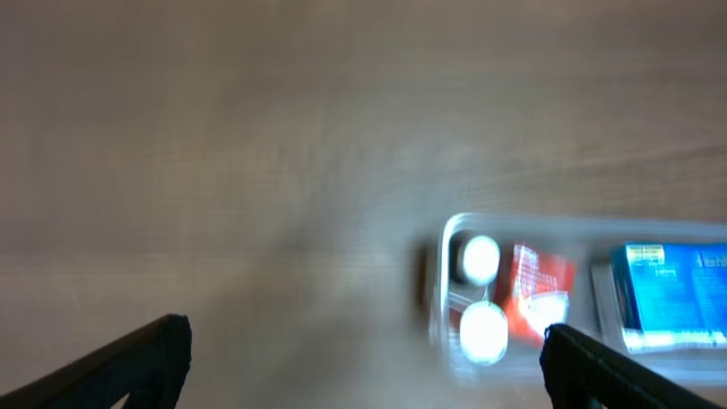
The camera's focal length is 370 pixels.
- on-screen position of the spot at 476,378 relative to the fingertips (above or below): below
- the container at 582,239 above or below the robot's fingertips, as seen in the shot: above
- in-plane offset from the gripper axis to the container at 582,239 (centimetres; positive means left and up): [-25, -15]
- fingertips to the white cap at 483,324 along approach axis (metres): 0.13
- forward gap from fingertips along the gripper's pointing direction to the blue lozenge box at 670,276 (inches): 8
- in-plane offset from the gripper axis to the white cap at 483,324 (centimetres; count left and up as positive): [-8, -12]
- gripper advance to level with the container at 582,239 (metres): 0.29
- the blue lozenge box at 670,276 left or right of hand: right
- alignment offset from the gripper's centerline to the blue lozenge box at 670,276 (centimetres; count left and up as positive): [-29, -14]
